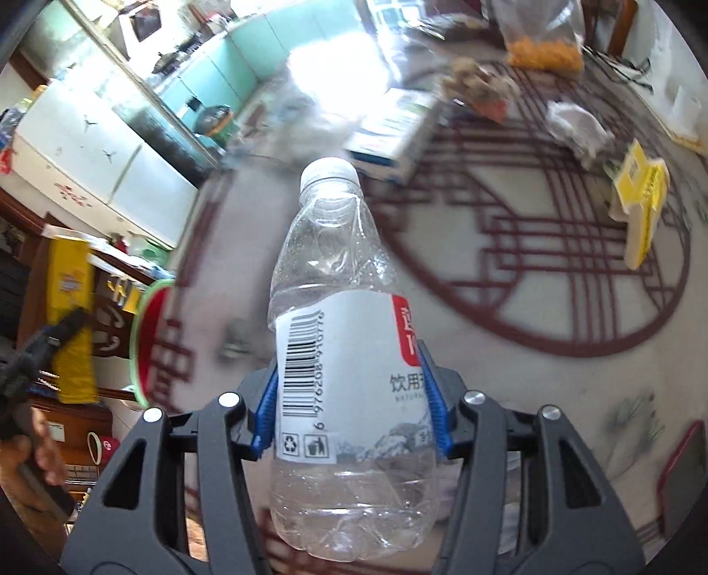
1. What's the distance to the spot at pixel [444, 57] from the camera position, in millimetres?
318 mm or so.
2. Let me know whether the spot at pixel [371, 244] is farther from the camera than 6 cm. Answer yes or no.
Yes.
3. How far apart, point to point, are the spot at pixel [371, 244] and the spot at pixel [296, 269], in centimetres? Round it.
About 3 cm, straight-line.
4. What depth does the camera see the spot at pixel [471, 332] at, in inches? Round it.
I'd estimate 7 in.
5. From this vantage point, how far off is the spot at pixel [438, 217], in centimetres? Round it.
The depth is 22 cm.
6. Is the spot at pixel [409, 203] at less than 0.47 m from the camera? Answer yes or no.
Yes.
